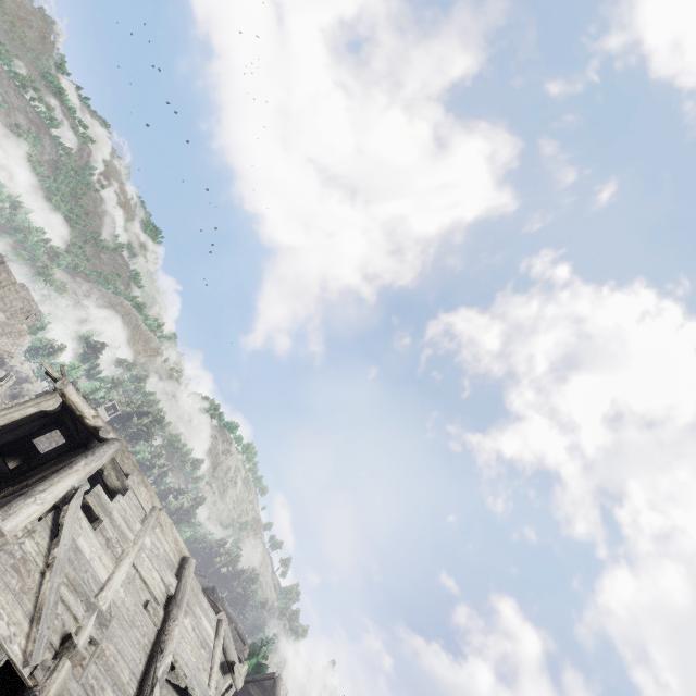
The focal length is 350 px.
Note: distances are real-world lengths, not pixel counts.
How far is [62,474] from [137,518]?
2.89 meters

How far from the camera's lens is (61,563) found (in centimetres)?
682

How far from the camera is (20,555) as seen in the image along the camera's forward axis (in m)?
6.21

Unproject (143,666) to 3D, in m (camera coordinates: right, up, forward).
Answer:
(-4.54, -7.04, 7.70)

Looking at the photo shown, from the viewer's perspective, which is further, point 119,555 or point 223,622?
point 223,622

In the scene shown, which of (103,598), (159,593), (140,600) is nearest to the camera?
(103,598)

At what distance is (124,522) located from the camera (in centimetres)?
953

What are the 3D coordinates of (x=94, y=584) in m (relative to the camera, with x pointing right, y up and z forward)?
(-5.48, -5.11, 7.51)

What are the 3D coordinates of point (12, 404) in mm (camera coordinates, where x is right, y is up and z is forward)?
(-30790, -5140, 31938)

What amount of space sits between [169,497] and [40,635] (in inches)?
2680

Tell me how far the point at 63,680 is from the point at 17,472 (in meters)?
10.3

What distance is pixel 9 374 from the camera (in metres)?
32.1

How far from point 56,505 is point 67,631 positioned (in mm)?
2474

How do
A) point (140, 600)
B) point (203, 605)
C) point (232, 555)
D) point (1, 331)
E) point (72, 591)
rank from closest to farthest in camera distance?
point (72, 591)
point (140, 600)
point (203, 605)
point (1, 331)
point (232, 555)

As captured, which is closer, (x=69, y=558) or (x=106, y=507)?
(x=69, y=558)

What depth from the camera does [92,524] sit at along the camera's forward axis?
39.8 ft

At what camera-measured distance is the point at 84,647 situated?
6477mm

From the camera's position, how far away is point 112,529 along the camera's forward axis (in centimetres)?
895

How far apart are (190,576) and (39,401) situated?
6.94m

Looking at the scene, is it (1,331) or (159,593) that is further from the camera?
(1,331)

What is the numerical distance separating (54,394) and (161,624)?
23.4 feet

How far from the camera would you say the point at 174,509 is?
6469cm

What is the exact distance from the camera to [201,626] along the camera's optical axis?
10.7 meters
